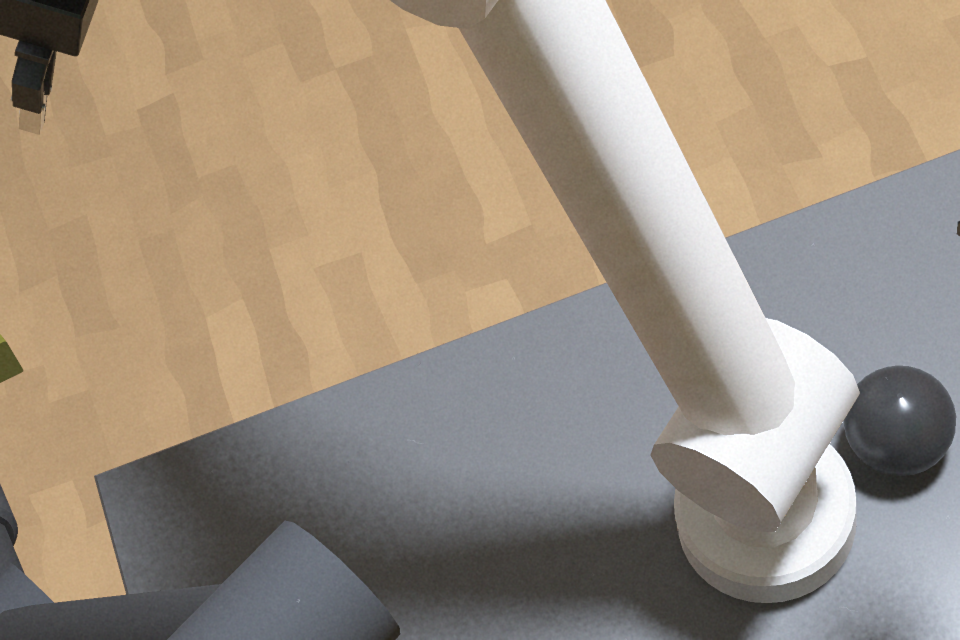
- What's the straight distance from the point at <694, 489> over to the point at <413, 2>, in feet? Number only.
= 1.3
- The point at <7, 59> and the point at <784, 583>: which is further from the camera?
= point at <7, 59>
- Can you tell how far the ball near <901, 421> is from the camera, in feet? Number only.
= 4.3
- Roughly how far is the point at <849, 504> from the ball near <901, 421> in the actual scene, in feet? Number only.
= 0.2
